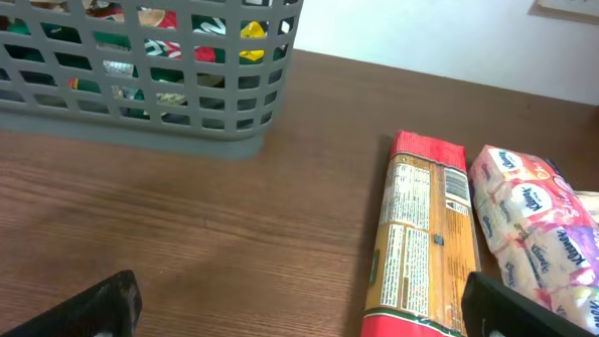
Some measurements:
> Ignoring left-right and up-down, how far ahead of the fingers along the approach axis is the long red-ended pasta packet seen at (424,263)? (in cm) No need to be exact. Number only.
12
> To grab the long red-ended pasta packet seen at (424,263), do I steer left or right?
right
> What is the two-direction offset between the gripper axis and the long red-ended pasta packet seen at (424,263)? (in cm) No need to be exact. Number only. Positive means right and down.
9, 10
